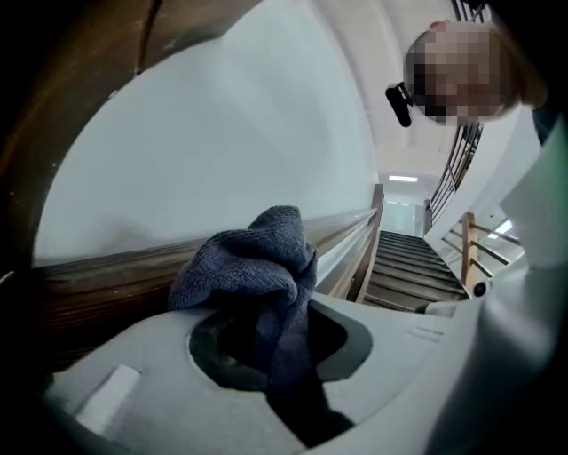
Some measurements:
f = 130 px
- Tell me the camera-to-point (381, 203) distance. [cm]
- Looking through the camera, point (381, 203) is about 183.4 centimeters away.
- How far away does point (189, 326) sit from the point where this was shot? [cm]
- The camera is separated from point (189, 326) by 5.1 centimeters.
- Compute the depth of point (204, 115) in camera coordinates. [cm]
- From where the picture was taken, point (204, 115) is about 11.6 centimeters away.
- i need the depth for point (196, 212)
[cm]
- From the viewpoint of this photo, point (196, 212) is 13.5 centimeters away.
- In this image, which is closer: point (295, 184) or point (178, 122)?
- Out of point (295, 184) and point (178, 122), closest to the camera is point (178, 122).
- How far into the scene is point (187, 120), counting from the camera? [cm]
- The distance from the camera to point (187, 120) is 10.4 centimeters.
